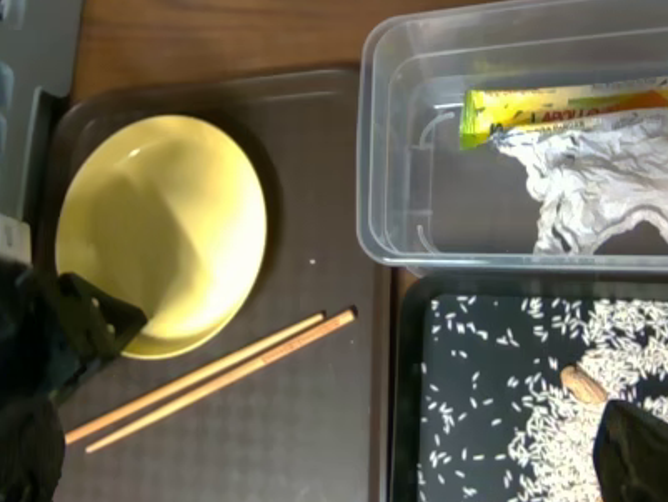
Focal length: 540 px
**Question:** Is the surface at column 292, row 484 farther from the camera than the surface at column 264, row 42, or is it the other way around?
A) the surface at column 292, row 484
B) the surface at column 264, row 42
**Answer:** B

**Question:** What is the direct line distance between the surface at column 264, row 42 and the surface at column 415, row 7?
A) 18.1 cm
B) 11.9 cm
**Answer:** B

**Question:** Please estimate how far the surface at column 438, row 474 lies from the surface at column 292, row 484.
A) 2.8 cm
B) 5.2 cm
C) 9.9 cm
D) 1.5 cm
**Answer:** C

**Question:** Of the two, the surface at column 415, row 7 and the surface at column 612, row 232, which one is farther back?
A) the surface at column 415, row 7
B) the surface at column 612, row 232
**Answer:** A

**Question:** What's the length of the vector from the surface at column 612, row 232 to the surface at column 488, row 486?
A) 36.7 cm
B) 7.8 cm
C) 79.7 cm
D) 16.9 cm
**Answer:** D

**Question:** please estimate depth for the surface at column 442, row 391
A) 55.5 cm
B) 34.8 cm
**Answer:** B

